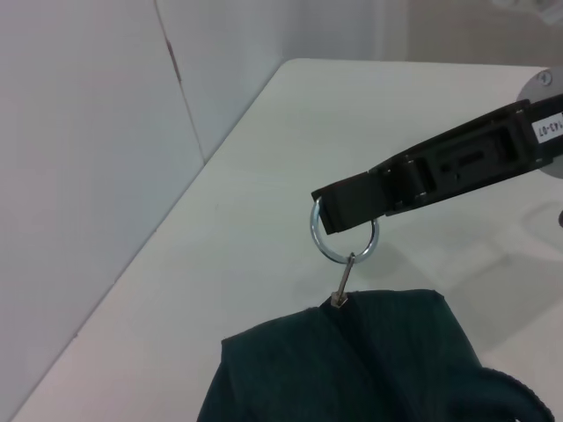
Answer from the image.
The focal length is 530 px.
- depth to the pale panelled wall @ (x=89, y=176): 447 mm.
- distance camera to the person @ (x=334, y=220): Person not visible.
